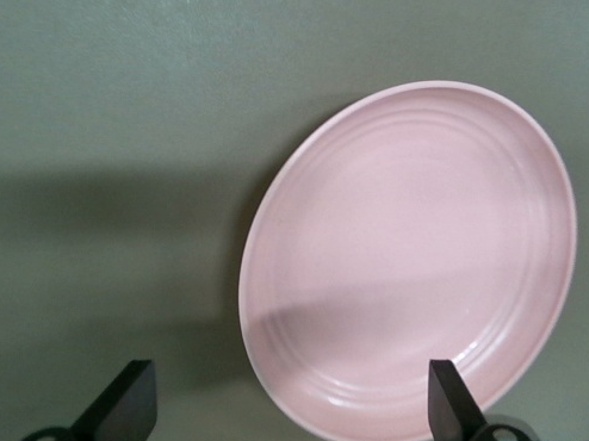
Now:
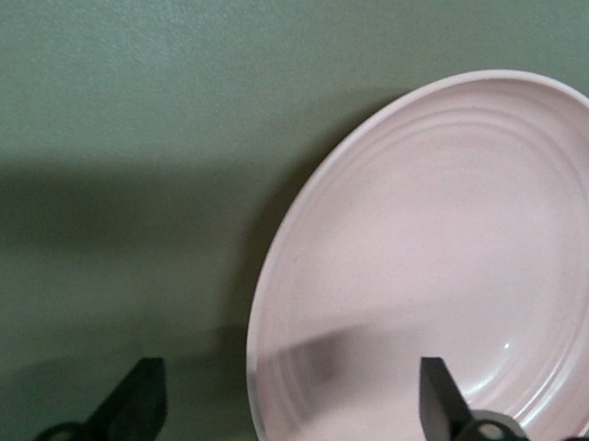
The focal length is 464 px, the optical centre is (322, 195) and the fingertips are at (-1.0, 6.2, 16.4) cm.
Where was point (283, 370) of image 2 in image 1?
[274, 327]
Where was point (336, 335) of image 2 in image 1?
[317, 301]
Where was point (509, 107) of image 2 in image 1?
[456, 110]
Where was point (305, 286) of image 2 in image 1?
[289, 260]
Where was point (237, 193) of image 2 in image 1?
[225, 184]
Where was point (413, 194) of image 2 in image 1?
[375, 181]
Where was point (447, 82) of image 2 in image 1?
[399, 89]
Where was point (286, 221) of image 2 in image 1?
[262, 207]
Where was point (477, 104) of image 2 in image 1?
[428, 106]
